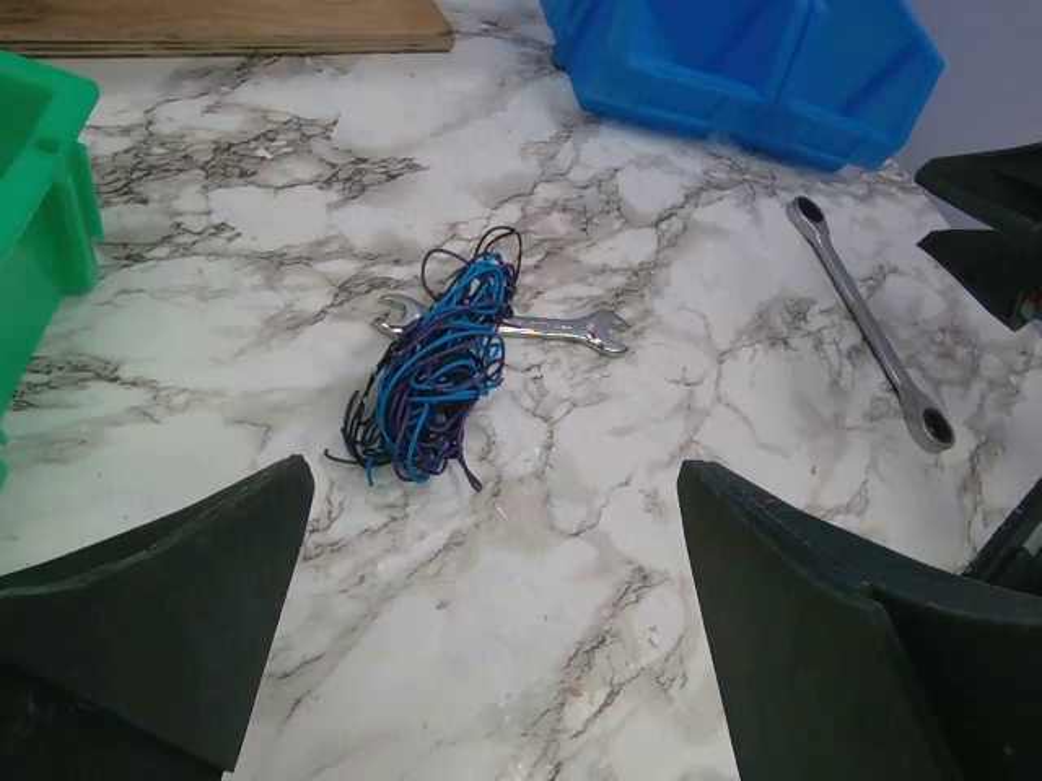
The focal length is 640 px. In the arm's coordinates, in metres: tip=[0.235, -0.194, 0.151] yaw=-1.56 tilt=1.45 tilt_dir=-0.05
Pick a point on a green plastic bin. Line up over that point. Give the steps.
Green plastic bin: pixel (49, 202)
Where the gripper would land: (375, 610)
Error right in the picture ≈ -0.137 m
Error up in the picture ≈ 0.105 m
Picture right, in the arm's axes = (cos(yaw), sin(yaw)) = (cos(-1.56), sin(-1.56)) = (0.011, -1.000)
Picture up, in the arm's axes = (-sin(yaw), cos(yaw)) = (1.000, 0.011)
Move = error right * picture right + error up * picture up = -0.137 * (0.011, -1.000) + 0.105 * (1.000, 0.011) = (0.103, 0.138) m
Target = tip + move = (0.235, -0.194) + (0.103, 0.138) = (0.338, -0.056) m
Distance to move = sqrt(0.103^2 + 0.138^2) = 0.172 m
Already lined up (within 0.02 m)? 0.172 >= 0.02, so no
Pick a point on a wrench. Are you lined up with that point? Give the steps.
Wrench: pixel (928, 423)
Where the gripper would land: (375, 610)
Error right in the picture ≈ 0.380 m
Error up in the picture ≈ 0.163 m
Picture right, in the arm's axes = (cos(yaw), sin(yaw)) = (cos(-1.56), sin(-1.56)) = (0.011, -1.000)
Picture up, in the arm's axes = (-sin(yaw), cos(yaw)) = (1.000, 0.011)
Move = error right * picture right + error up * picture up = 0.380 * (0.011, -1.000) + 0.163 * (1.000, 0.011) = (0.167, -0.378) m
Target = tip + move = (0.235, -0.194) + (0.167, -0.378) = (0.402, -0.572) m
Distance to move = sqrt(0.167^2 + (-0.378)^2) = 0.413 m
Lined up (within 0.02 m)? 0.413 >= 0.02, so no
